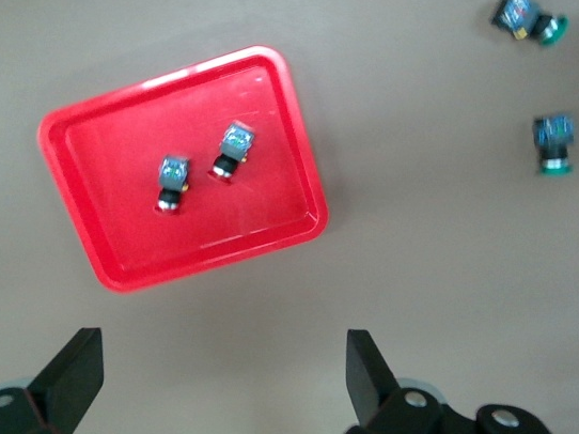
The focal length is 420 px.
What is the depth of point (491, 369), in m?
0.644
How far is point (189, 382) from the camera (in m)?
0.649
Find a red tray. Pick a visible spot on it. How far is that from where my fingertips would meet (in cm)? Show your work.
Where the fingertips would meet: at (226, 338), depth ≈ 16.4 cm
Red tray: at (105, 144), depth ≈ 56.0 cm
Ahead = object depth - fingertip depth = 56.0 - 16.4 = 39.6 cm
Right of the fingertips ≈ -18.9 cm
Down from the fingertips ≈ -11.3 cm
Straight-line distance = √(ahead² + right² + down²) = √(39.6² + (-18.9)² + (-11.3)²) = 45.3 cm
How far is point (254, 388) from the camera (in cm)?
65.2
